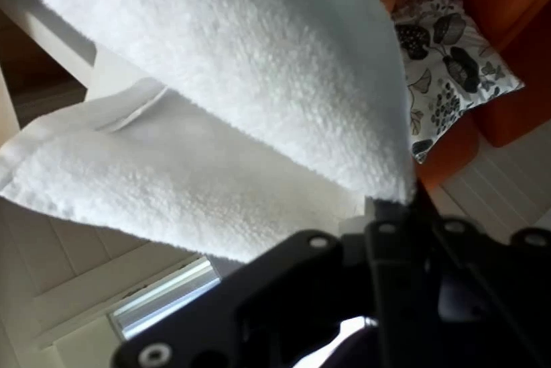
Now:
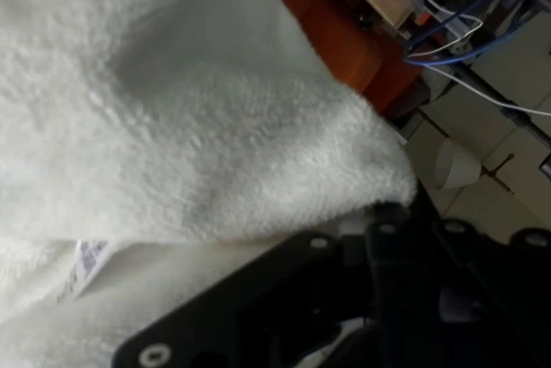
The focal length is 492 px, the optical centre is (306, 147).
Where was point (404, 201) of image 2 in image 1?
on the gripper
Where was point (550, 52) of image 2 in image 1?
out of view
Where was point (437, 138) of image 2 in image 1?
out of view
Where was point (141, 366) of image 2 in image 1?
on the gripper
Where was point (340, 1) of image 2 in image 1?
out of view
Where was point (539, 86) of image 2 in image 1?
out of view
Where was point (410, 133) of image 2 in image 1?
out of view
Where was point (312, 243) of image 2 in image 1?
on the gripper
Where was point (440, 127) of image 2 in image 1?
out of view
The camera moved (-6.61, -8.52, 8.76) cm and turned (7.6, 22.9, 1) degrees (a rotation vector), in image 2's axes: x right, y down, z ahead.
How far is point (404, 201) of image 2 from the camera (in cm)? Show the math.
Match in image 1: it moves with the camera, so can't triangulate
Depth ≈ 14.5 cm
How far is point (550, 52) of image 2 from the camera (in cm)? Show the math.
Match in image 1: out of view, so can't triangulate
Depth ≈ 240.1 cm
